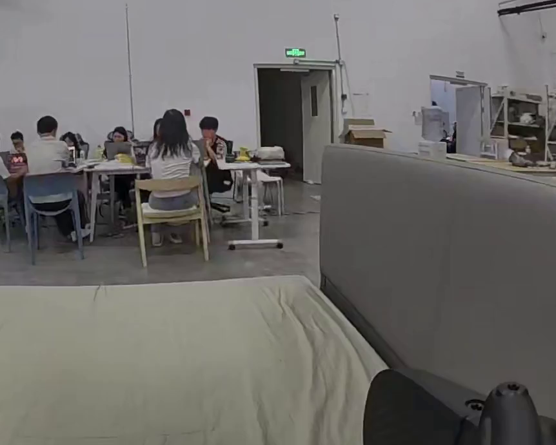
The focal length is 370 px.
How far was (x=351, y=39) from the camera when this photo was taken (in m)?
6.328

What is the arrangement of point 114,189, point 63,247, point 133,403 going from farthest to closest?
point 114,189 > point 63,247 > point 133,403

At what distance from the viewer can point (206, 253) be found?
3067 mm

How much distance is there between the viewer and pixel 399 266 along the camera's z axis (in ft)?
2.902

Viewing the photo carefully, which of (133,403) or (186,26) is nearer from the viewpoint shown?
(133,403)

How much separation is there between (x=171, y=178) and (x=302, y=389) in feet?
7.296

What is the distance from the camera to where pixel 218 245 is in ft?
11.373

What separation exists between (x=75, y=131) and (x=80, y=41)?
5.089 feet

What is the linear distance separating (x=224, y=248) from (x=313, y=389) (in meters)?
2.641

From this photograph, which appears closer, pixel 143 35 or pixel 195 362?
pixel 195 362

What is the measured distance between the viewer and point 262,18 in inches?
226.62

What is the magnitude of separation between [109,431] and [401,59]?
765.3 cm

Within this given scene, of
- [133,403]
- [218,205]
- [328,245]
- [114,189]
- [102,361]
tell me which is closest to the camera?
[133,403]

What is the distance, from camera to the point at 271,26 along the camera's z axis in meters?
5.829

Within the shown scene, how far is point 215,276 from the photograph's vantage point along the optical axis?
106.70 inches

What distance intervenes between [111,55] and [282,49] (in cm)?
291.8

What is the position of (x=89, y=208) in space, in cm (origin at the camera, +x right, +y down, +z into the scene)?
(-183.9, -12.9, 327.8)

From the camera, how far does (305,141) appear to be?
7.492m

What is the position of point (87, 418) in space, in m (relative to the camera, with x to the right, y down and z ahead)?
(-0.371, 0.428, 0.631)

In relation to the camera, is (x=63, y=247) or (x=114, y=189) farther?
(x=114, y=189)

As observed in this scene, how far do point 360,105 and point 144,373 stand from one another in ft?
21.829

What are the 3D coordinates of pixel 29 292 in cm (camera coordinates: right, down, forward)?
(-92.8, 28.7, 116.1)

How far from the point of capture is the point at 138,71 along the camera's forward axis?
5336 millimetres
